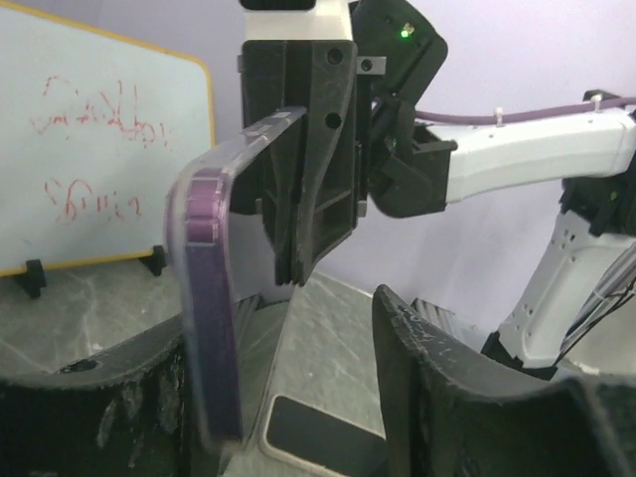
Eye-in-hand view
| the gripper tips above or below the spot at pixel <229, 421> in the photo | above |
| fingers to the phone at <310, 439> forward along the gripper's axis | 4 cm |
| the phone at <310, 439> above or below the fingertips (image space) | below |
